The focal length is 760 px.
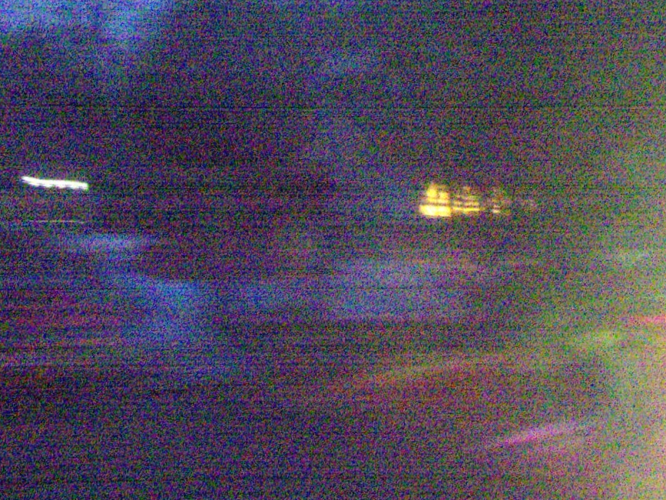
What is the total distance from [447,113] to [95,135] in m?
51.3

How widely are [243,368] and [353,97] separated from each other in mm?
2747

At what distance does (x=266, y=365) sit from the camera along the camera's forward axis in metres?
6.79

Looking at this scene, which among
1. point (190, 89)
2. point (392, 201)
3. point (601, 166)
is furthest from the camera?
point (190, 89)

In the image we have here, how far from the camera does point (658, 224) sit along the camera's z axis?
379 inches

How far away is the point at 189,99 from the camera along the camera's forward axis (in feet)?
60.9

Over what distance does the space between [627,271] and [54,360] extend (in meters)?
6.52

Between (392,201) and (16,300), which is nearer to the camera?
(16,300)

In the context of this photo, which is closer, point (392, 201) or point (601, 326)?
point (392, 201)

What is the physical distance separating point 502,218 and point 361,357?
7.12 feet

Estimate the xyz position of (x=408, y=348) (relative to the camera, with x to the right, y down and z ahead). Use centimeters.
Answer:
(75, 93, 749)

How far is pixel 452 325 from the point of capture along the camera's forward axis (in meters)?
8.83

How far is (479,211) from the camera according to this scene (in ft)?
24.9

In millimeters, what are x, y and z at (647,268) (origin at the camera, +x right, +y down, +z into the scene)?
(3774, 210, 9053)

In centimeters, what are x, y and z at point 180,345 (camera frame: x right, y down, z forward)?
(-175, 105, 884)

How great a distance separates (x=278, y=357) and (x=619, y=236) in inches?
181

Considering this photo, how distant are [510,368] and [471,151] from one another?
220 centimetres

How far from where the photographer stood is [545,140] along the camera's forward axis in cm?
786

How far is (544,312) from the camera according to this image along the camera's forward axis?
7.78m

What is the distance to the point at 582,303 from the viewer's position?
7872 millimetres

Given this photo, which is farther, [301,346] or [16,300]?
[301,346]

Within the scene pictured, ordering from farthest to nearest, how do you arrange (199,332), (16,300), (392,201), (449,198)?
(199,332)
(449,198)
(392,201)
(16,300)

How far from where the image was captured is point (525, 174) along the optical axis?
7.65 m
